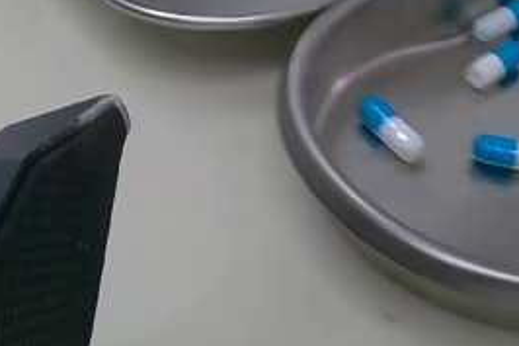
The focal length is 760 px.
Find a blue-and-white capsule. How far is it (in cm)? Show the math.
Pixel: (377, 116)
Edge pixels: (361, 99), (420, 158)
Apparent size = √((420 - 361)² + (158 - 99)²) = 83 px
Physical size ≈ 2.2 cm
Depth = focal length · physical size / apparent size = 760 · 2.2 / 83 = 20.1 cm
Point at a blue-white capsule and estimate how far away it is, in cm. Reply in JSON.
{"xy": [502, 151], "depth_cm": 18.7}
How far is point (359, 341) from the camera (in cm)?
15.6
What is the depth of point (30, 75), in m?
0.22
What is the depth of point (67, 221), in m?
0.08
